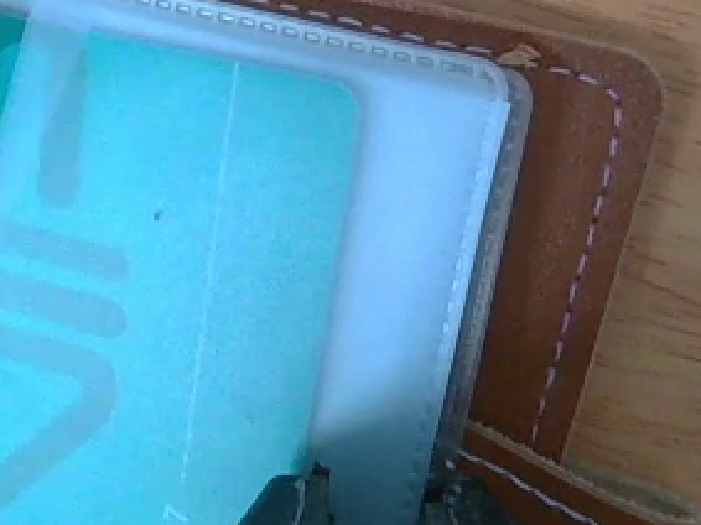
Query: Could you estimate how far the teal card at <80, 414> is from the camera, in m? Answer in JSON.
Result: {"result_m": 0.101}
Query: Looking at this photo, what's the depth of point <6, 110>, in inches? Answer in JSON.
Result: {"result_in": 3.7}
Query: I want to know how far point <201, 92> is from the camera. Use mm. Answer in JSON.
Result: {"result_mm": 88}
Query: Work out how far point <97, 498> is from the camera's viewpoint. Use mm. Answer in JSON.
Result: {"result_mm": 103}
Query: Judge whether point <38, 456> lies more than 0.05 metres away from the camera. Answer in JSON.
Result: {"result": true}
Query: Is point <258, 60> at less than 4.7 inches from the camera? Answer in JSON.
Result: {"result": true}
